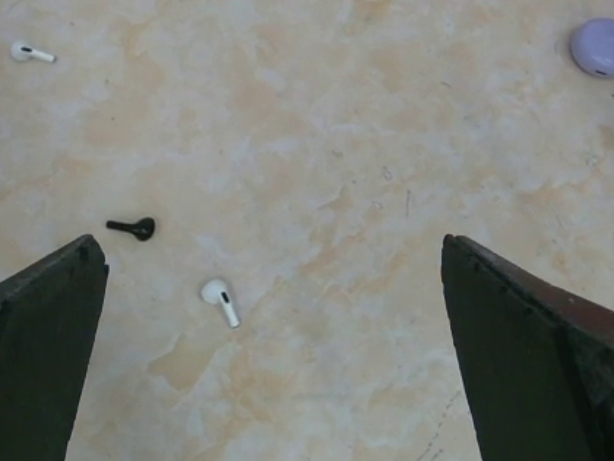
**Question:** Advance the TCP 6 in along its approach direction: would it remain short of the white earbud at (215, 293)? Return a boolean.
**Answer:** False

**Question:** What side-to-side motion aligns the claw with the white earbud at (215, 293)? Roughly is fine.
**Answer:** Left 4 cm

